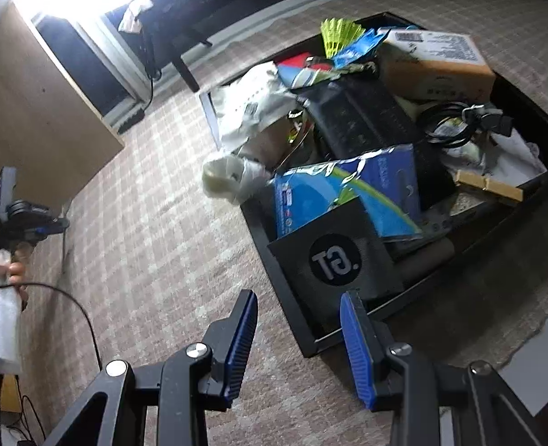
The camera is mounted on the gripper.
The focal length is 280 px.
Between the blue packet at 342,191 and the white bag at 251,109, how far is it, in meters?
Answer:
0.110 meters
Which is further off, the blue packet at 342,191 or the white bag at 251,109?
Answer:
the white bag
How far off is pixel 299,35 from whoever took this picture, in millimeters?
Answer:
424 millimeters
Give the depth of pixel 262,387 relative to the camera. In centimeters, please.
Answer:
20.8 centimeters
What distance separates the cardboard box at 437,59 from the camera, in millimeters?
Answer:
185 millimeters
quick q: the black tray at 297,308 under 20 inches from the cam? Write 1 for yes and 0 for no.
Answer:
1
